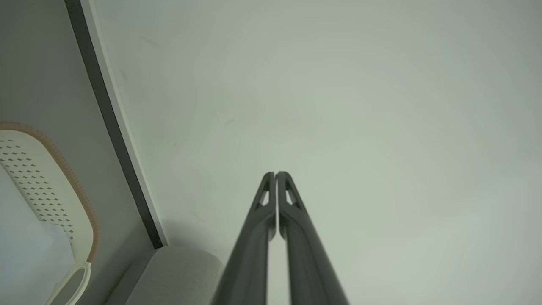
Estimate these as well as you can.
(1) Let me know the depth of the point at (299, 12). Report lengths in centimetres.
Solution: 47
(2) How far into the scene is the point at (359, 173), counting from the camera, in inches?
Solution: 26
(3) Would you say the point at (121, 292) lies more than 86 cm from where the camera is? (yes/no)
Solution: no
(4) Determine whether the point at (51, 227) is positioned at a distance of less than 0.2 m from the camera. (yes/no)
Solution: no
